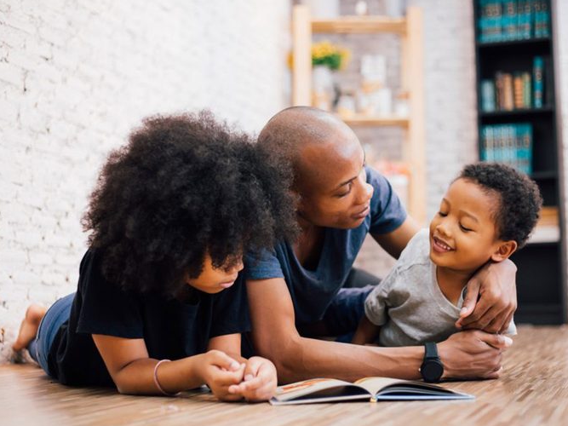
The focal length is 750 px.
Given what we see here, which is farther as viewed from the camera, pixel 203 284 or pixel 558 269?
pixel 558 269

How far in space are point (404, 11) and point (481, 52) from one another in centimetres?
83

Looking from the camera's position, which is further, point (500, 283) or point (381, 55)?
point (381, 55)

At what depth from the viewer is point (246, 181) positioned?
5.84 feet

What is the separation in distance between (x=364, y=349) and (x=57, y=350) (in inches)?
35.4

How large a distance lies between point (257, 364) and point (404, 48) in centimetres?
473

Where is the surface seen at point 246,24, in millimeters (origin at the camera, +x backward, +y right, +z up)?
(-5456, -273, 1372)

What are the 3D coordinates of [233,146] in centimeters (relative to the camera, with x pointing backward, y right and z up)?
(-183, -12, 16)

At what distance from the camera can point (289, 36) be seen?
21.4ft

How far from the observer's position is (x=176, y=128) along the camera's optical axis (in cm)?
182

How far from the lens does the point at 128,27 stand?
12.6ft

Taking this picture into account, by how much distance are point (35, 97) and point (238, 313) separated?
160 cm

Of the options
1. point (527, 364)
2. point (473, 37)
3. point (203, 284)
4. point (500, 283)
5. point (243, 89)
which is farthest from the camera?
point (473, 37)

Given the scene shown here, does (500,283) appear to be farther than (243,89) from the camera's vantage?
No

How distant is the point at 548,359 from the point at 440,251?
3.29 ft

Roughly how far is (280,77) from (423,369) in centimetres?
442

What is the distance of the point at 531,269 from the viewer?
6019mm

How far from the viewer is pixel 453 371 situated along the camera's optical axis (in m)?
2.10

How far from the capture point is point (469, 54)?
664 centimetres

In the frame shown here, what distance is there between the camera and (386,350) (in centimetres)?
207

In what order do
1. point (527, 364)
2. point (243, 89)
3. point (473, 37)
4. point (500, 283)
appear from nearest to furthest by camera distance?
1. point (500, 283)
2. point (527, 364)
3. point (243, 89)
4. point (473, 37)

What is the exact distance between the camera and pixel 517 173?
2341 mm

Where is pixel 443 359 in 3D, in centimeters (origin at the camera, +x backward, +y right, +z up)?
(-208, 44, -41)
